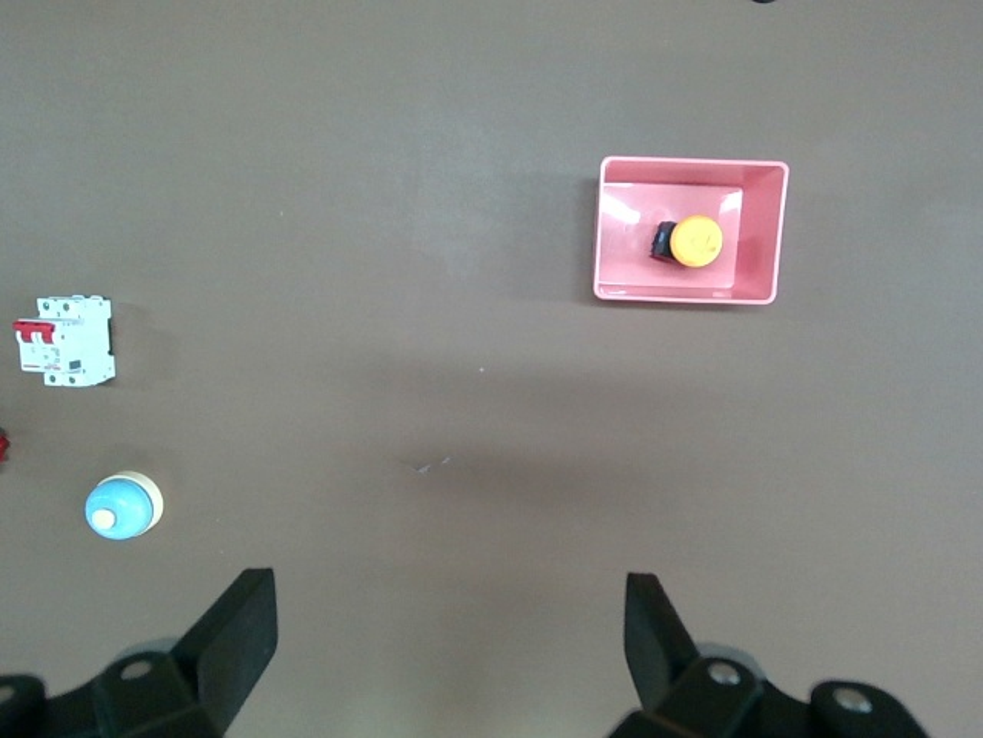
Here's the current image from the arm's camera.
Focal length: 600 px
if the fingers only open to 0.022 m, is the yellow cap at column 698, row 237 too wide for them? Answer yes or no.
Yes

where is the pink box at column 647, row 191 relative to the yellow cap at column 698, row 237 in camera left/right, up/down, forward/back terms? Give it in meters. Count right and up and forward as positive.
(-0.020, 0.057, 0.072)

